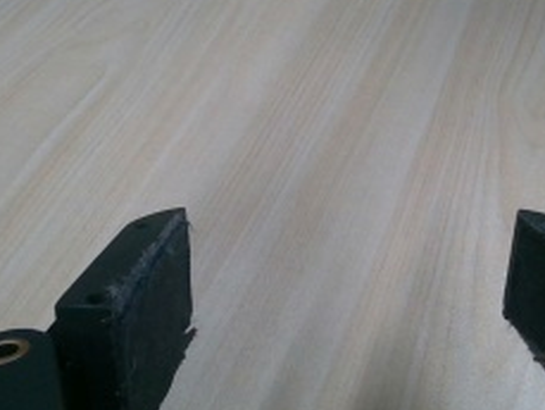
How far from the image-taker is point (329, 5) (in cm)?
21.9

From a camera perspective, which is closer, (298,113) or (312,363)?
(312,363)

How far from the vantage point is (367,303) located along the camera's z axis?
14.5 centimetres

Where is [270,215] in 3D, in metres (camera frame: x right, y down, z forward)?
(0.000, 0.003, 0.164)

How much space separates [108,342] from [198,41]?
0.167 meters

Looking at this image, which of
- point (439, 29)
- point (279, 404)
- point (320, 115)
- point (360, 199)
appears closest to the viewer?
point (279, 404)

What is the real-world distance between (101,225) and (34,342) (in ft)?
0.335

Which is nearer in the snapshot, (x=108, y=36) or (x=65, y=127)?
(x=65, y=127)

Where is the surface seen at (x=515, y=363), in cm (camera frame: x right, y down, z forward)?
(6.4, 4.2, 13.2)

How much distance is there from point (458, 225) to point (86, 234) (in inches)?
4.57

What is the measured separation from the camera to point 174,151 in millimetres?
182

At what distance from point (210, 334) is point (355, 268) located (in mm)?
46

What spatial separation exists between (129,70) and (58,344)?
157 millimetres

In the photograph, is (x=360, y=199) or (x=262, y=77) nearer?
(x=360, y=199)

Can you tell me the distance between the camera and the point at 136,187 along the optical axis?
17.5 centimetres

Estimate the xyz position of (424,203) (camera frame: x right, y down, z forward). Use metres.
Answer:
(0.048, 0.000, 0.161)

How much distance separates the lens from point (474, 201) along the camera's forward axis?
160mm

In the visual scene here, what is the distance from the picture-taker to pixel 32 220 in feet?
0.562

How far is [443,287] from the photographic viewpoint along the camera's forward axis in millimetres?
145

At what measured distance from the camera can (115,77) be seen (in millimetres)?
205

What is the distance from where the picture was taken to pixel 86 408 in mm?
71

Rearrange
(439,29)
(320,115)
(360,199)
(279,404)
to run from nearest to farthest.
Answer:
(279,404) → (360,199) → (320,115) → (439,29)

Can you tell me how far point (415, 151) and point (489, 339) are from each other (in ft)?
0.219
